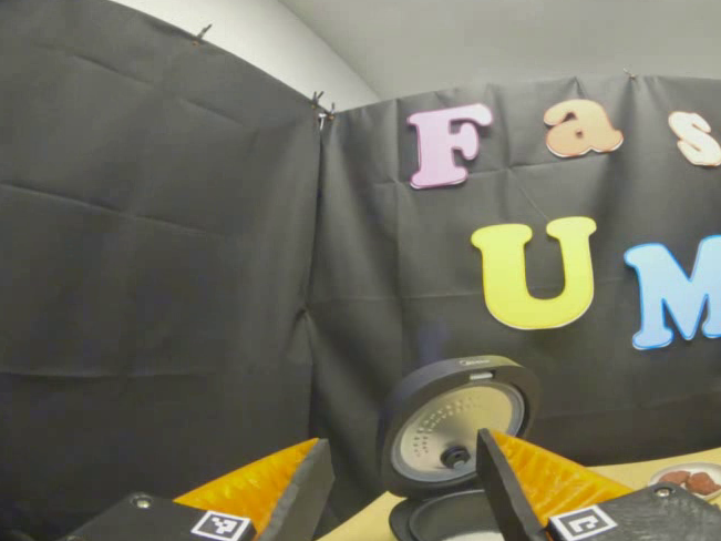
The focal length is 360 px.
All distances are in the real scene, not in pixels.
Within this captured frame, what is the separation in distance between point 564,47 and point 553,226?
2555mm

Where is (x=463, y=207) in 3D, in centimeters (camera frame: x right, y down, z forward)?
(32.2, -22.5, 106.5)

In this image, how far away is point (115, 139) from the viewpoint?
0.71m

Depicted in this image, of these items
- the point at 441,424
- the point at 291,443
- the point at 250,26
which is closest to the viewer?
the point at 441,424

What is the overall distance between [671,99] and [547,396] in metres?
1.27

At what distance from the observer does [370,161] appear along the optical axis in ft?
4.20

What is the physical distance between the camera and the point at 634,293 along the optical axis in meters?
0.76

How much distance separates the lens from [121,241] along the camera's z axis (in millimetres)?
727

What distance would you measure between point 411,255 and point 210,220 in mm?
626

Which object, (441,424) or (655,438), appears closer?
(441,424)

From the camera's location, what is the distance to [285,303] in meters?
1.13

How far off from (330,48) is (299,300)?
2.80 meters

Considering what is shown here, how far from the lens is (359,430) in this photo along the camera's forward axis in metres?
1.05

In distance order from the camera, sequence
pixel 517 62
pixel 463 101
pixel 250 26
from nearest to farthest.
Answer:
pixel 463 101 → pixel 250 26 → pixel 517 62

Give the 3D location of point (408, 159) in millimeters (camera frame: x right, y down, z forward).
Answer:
(165, -455, 1209)

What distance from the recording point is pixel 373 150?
4.230ft

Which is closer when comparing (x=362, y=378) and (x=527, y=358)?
(x=527, y=358)

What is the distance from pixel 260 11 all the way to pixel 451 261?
2.41 meters

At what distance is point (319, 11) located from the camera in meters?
2.14

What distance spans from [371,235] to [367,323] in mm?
332

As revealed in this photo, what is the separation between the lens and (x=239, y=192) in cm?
106.6

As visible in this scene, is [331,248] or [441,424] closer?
[441,424]

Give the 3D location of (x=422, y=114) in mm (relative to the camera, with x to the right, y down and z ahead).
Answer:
(226, -682, 1230)
